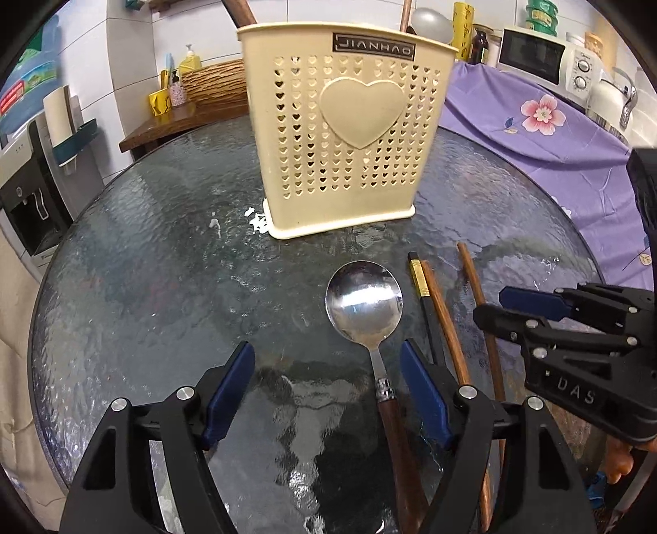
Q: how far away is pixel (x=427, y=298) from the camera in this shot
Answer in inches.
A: I'd estimate 6.2 in.
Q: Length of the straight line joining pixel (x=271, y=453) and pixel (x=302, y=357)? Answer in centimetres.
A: About 5.8 cm, straight-line.
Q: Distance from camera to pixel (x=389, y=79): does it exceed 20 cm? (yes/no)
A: no
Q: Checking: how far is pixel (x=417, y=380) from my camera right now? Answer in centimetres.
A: 9.2 cm from the camera.
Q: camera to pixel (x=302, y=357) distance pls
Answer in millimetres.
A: Roughly 138 mm.
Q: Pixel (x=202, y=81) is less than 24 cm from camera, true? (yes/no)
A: no
